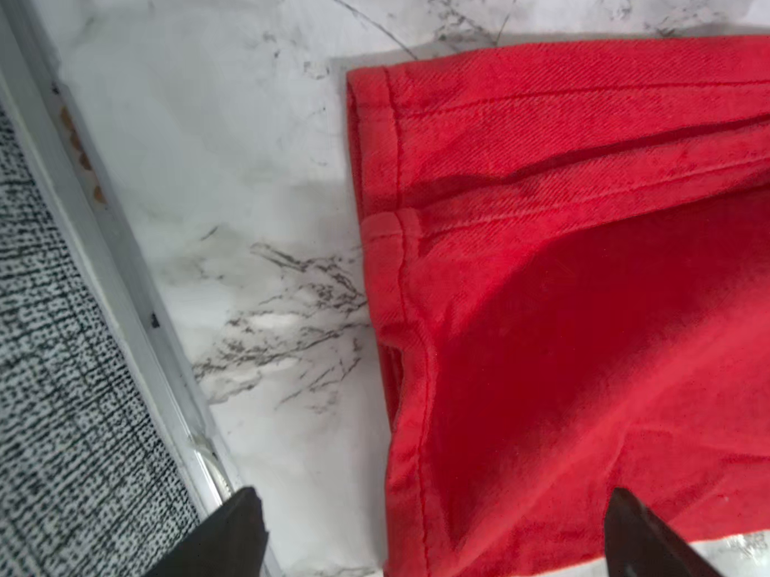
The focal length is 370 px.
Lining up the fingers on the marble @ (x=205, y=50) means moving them 7.3 centimeters left and 10.0 centimeters up.
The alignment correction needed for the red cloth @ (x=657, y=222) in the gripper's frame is 9.0 centimeters right and 4.6 centimeters up.
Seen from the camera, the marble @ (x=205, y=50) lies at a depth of 12.4 centimeters.
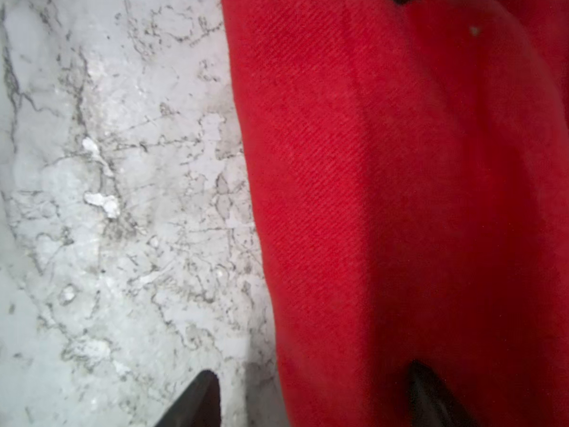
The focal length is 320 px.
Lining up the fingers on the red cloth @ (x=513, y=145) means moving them 5.9 centimeters right and 6.1 centimeters up.
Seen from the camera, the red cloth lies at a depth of 9.6 centimeters.
